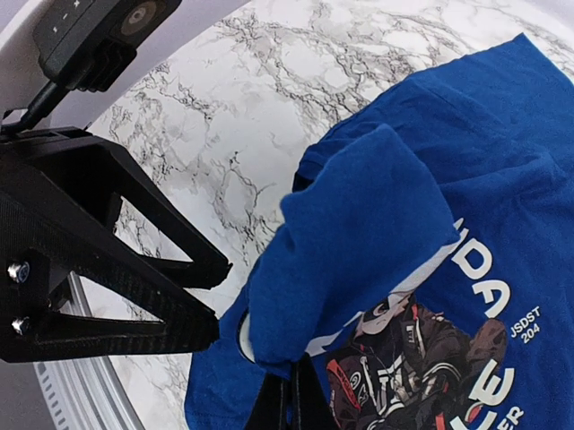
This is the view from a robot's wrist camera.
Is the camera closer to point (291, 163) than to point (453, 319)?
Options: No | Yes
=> No
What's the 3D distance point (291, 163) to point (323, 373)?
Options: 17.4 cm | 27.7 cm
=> 17.4 cm
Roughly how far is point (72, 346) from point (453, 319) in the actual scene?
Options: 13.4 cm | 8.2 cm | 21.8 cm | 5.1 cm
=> 21.8 cm
